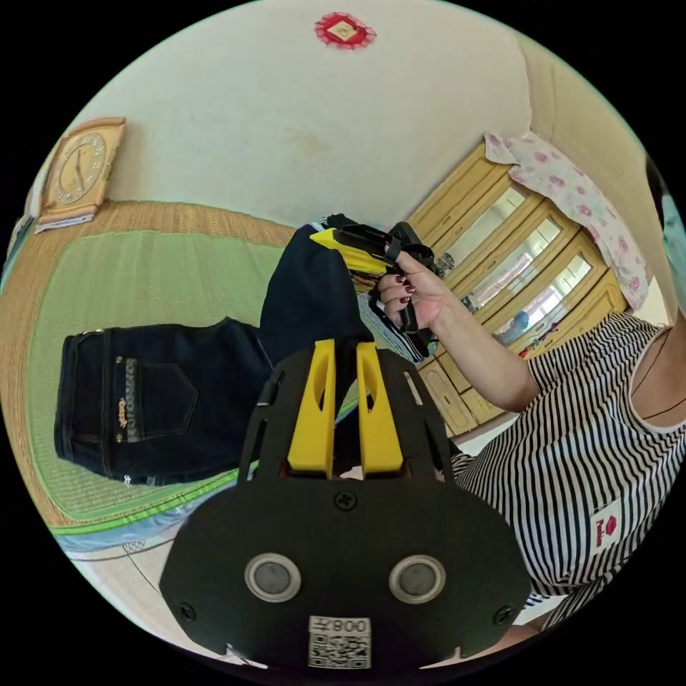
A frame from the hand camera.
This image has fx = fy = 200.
Distance of the spot at (448, 274) from the lens in cm?
145.6
Distance from the spot at (491, 277) to the spot at (234, 231) in cm?
176.0
Is it more than 50 centimetres from the camera to the spot at (262, 279)? (yes/no)
yes
What is the depth value of the spot at (491, 277) in cm?
128.4
What is the distance between the spot at (448, 274) and the spot at (229, 436), measured point to point in cm?
174.2
What is the distance between the spot at (230, 290) and the spot at (460, 232), measured point to point in cm?
166.7
